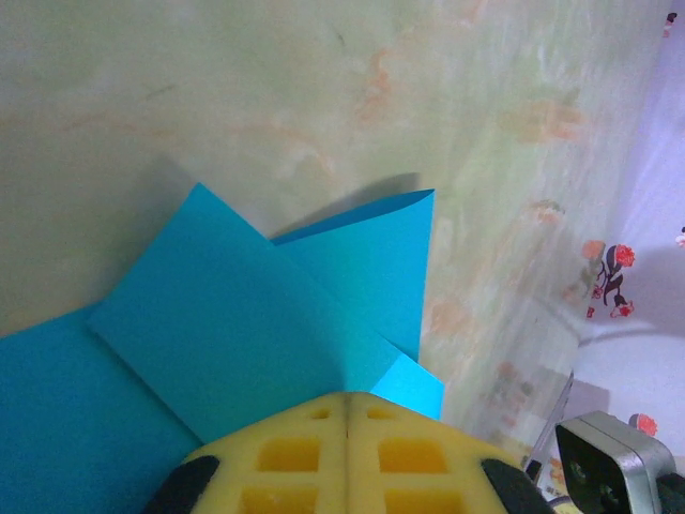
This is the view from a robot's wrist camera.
The distance from the plane at (247, 333) to the spot at (562, 316) is 38.2 cm.
Seen from the camera, the plane at (247, 333) lies at a depth of 6.5 cm.
Of the spot at (254, 212) and the spot at (636, 127), the more distant from the viewpoint is the spot at (636, 127).
The spot at (562, 316) is at a depth of 37.9 cm.
Between the spot at (254, 212) and the spot at (75, 457), the distance is 4.0 cm.
